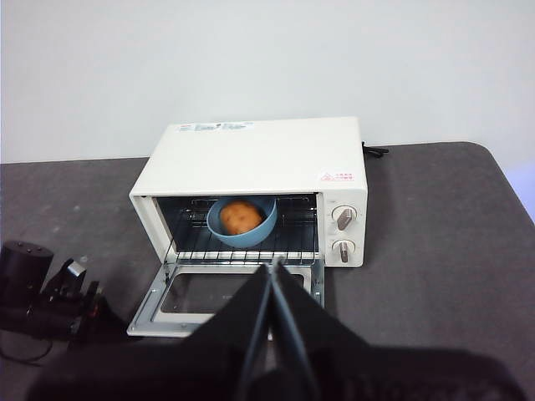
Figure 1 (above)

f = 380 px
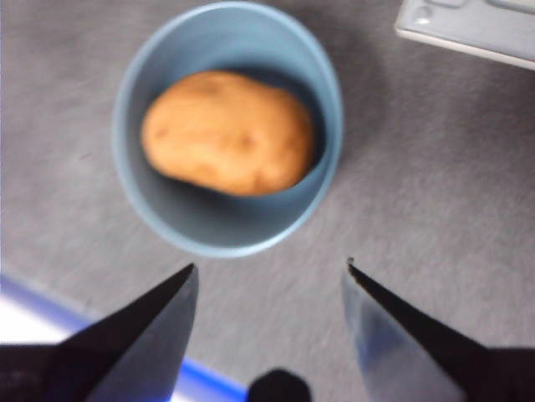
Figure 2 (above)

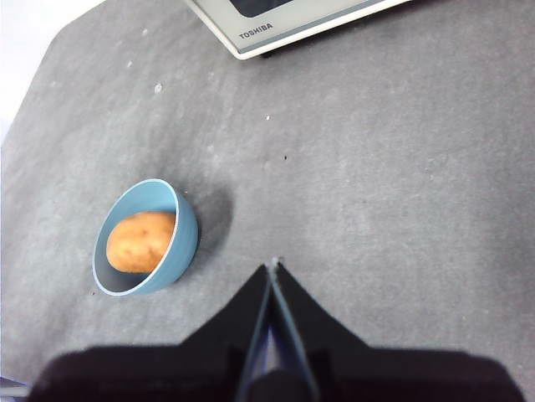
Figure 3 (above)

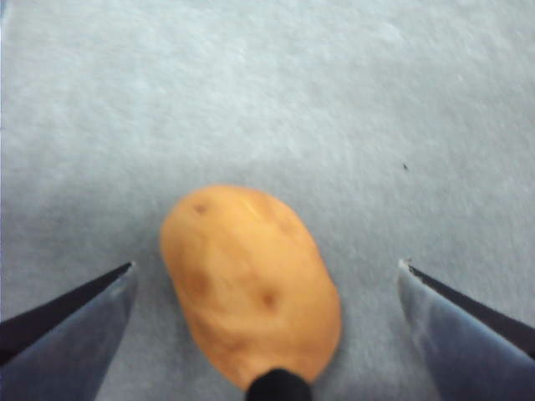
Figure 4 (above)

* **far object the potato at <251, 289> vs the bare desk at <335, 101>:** bare desk
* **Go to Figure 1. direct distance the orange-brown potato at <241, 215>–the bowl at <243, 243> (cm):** 5.2
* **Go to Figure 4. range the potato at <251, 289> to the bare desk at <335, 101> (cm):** 15.3
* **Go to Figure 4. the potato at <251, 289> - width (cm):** 5.7
